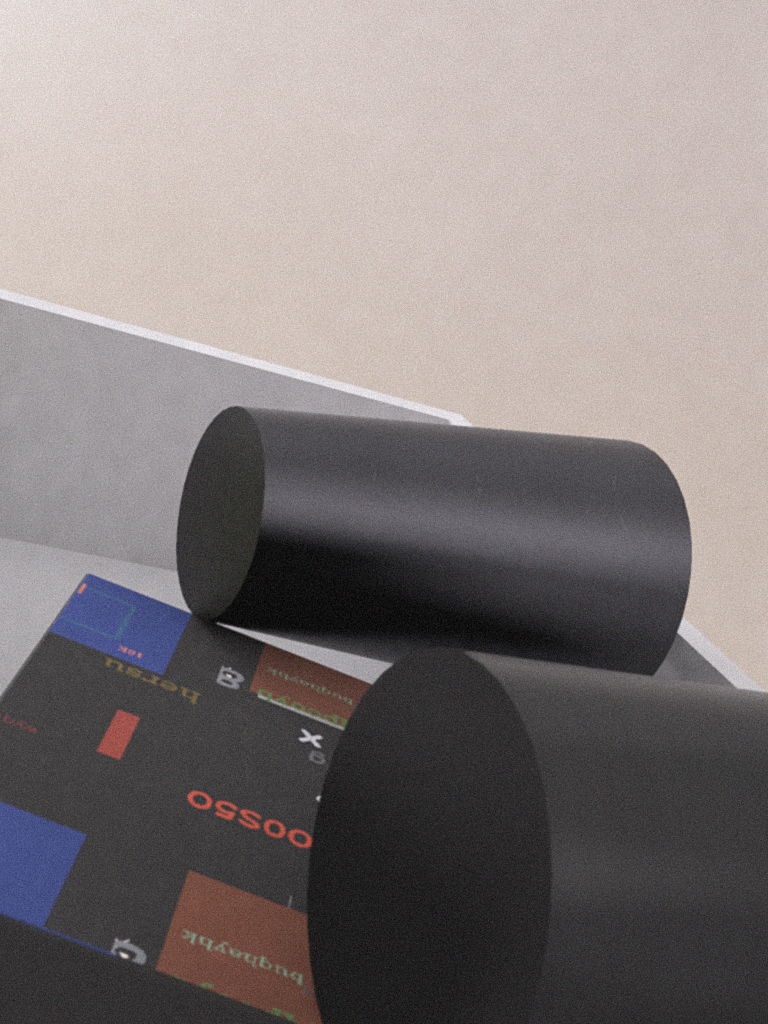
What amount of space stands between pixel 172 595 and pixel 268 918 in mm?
244

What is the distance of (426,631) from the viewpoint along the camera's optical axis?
0.36 metres

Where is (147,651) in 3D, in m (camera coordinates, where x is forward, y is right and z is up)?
(0.339, -0.049, -0.029)

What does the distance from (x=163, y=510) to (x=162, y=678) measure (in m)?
0.18

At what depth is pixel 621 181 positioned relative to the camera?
0.81 m

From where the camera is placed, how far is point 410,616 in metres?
0.36

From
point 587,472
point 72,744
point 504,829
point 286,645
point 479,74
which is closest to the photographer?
point 504,829

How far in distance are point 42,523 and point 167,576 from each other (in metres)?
0.04

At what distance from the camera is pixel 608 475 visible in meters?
0.38

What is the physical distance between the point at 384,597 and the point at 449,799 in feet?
0.44

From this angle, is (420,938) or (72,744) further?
(72,744)

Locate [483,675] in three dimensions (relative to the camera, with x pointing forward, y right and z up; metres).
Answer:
(0.220, 0.013, -0.022)

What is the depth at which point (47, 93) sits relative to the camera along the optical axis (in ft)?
2.79

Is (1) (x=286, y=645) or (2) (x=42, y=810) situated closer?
(2) (x=42, y=810)

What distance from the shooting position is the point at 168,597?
1.633ft

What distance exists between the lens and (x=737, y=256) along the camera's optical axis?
2.675 ft

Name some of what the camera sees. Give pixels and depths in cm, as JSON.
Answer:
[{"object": "mug", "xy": [542, 849], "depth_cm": 20.2}]

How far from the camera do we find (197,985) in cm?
24.1
